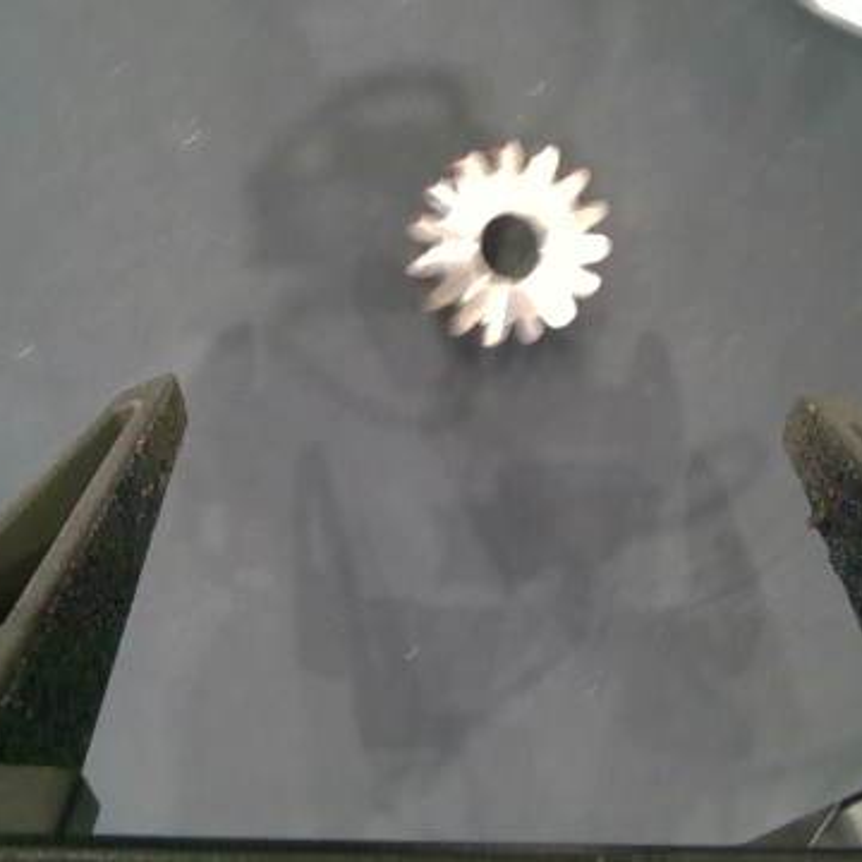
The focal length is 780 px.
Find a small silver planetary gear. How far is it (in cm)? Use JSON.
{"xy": [504, 228], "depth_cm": 17.4}
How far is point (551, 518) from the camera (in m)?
0.220
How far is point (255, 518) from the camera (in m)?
0.212
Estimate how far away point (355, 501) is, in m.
0.213
